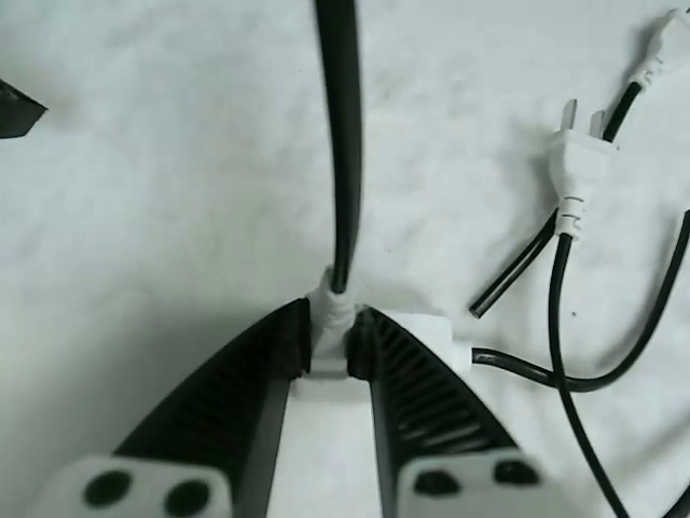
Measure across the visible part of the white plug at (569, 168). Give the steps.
Actual size ≈ 1.8 cm
Edge pixels: (549, 160), (599, 181)
Apparent size = √((599 - 549)² + (181 - 160)²) = 54 px
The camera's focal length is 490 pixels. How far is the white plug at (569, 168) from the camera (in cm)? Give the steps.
Depth = focal length × actual size / apparent size = 490 × 1.8 / 54 = 16.3 cm
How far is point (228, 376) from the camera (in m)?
0.10
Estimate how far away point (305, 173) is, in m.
0.16
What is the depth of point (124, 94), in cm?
16.5
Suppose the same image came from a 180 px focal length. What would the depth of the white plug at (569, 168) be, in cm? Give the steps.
Depth = focal length × actual size / apparent size = 180 × 1.8 / 54 = 6.0 cm
